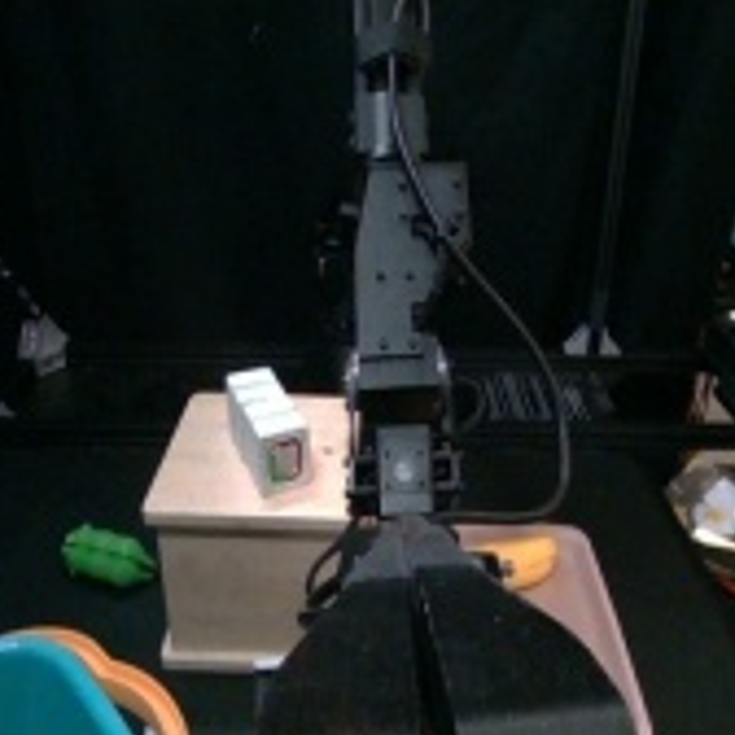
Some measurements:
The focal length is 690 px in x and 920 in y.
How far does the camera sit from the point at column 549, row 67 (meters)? ~0.820 m
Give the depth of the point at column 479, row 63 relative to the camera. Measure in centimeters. ~83.1 cm
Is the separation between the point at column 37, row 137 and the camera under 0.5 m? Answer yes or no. No
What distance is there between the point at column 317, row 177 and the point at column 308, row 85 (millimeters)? ~82 mm
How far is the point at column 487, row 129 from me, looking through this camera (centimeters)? ~84.7 cm
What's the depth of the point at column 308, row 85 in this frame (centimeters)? ~85.4 cm
